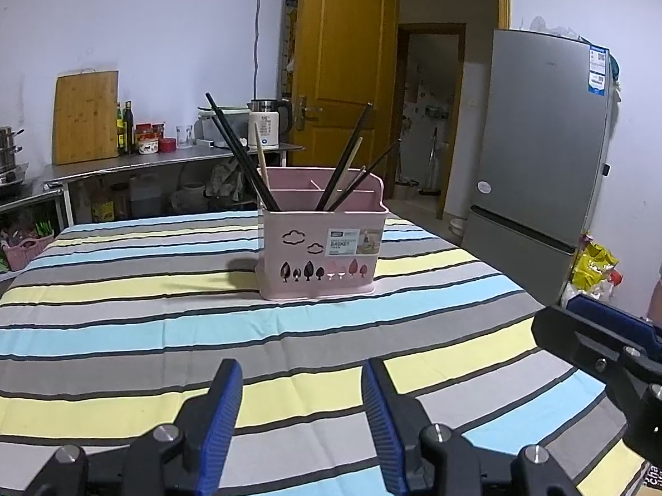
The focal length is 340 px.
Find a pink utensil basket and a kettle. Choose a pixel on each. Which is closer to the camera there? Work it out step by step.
Pink utensil basket: pixel (312, 254), depth: about 39.5 cm
Kettle: pixel (265, 111), depth: about 144.0 cm
Compare the depths: 39.5 < 144.0
Closer to the camera: pink utensil basket
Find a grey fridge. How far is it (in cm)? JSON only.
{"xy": [544, 149], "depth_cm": 94.8}
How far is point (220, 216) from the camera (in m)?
0.701
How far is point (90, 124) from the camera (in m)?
1.262
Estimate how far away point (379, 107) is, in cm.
199.3
